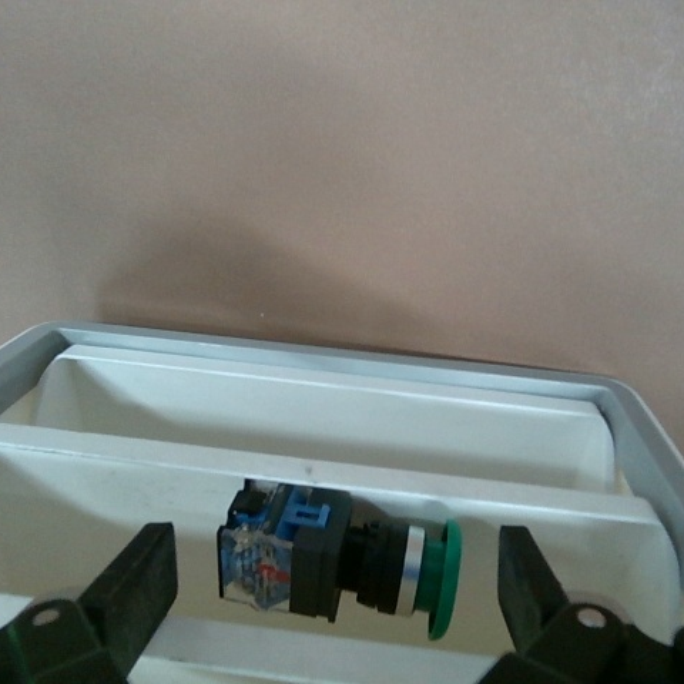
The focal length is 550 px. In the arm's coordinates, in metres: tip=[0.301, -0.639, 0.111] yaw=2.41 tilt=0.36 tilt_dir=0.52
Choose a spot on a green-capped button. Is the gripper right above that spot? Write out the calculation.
Green-capped button: at (338, 557)
Spot straight below the gripper: (337, 556)
Error right in the picture: about 0.000 m
Error up in the picture: about -0.003 m
Picture right, in the arm's axes = (cos(yaw), sin(yaw)) = (cos(2.41), sin(2.41)) = (-0.744, 0.668)
Picture up, in the arm's axes = (-sin(yaw), cos(yaw)) = (-0.668, -0.744)
Move = error right * picture right + error up * picture up = 0.000 * (-0.744, 0.668) + (-0.003) * (-0.668, -0.744) = (0.002, 0.002) m
New position = tip + move = (0.301, -0.639) + (0.002, 0.002) = (0.303, -0.637) m
Length of the move = sqrt(0.002^2 + 0.002^2) = 0.003 m
Lined up (within 0.02 m)? 0.003 < 0.02, so yes
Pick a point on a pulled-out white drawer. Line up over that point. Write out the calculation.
Pulled-out white drawer: at (268, 458)
Spot straight below the gripper: (337, 556)
Error right in the picture: about -0.029 m
Error up in the picture: about 0.010 m
Picture right, in the arm's axes = (cos(yaw), sin(yaw)) = (cos(2.41), sin(2.41)) = (-0.744, 0.668)
Picture up, in the arm's axes = (-sin(yaw), cos(yaw)) = (-0.668, -0.744)
Move = error right * picture right + error up * picture up = -0.029 * (-0.744, 0.668) + 0.010 * (-0.668, -0.744) = (0.015, -0.027) m
New position = tip + move = (0.301, -0.639) + (0.015, -0.027) = (0.316, -0.666) m
Length of the move = sqrt(0.015^2 + (-0.027)^2) = 0.031 m
Lined up already (within 0.02 m)? 0.031 >= 0.02, so no
